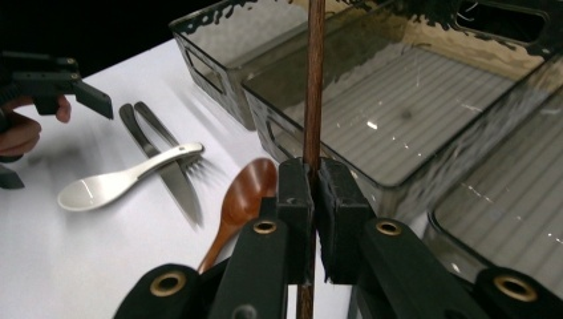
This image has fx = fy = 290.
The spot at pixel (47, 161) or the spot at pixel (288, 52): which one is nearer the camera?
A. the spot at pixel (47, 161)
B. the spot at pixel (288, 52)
B. the spot at pixel (288, 52)
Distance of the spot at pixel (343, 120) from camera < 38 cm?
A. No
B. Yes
B. Yes
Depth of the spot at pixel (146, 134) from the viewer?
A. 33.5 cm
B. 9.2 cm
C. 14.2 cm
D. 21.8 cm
A. 33.5 cm
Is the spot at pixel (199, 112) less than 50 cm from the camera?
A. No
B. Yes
B. Yes
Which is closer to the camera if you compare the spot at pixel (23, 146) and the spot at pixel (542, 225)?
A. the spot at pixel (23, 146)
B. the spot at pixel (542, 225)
B. the spot at pixel (542, 225)
